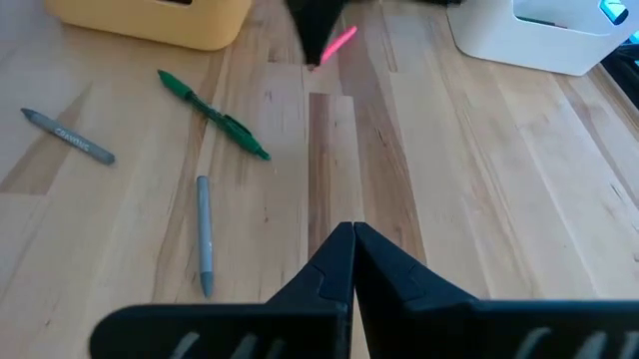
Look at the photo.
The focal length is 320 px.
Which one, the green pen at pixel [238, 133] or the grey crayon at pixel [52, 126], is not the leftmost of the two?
The green pen.
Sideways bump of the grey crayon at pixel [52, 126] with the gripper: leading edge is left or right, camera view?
Left.
